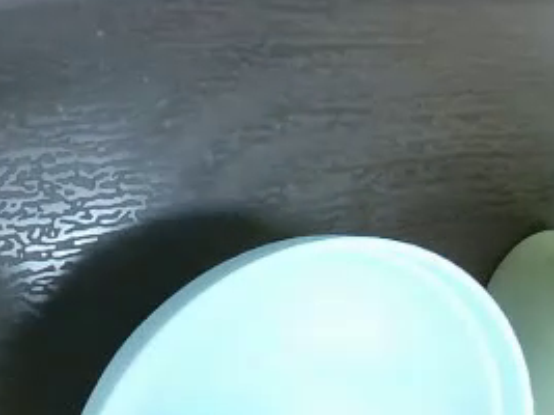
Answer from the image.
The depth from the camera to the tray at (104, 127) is 179 mm.
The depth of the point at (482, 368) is 171 mm.
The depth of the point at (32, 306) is 172 mm.
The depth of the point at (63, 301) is 176 mm.
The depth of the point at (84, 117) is 177 mm.
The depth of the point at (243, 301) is 158 mm.
